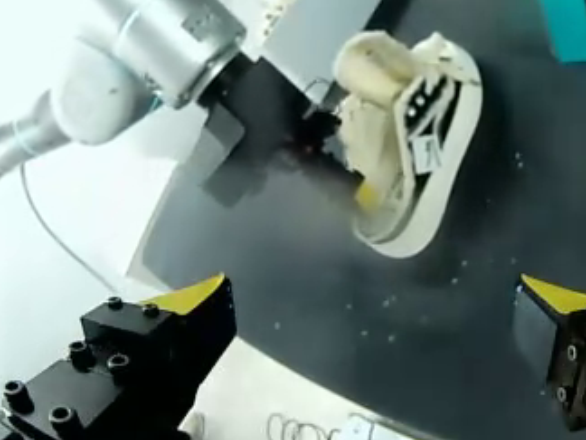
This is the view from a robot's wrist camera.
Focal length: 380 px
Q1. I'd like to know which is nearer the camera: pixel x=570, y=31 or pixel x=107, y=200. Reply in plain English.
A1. Looks like pixel x=570, y=31.

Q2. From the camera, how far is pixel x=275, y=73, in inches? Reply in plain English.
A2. It's 12.0 inches away.

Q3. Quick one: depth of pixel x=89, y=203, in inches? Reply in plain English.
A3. 59.7 inches, roughly.

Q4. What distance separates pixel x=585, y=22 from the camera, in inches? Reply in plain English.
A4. The camera is 9.7 inches from pixel x=585, y=22.

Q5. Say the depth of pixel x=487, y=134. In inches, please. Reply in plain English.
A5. 13.8 inches, roughly.

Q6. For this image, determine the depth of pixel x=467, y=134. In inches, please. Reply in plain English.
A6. About 14.1 inches from the camera.

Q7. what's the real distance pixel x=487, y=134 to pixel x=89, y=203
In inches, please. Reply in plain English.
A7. My estimate is 63.2 inches.

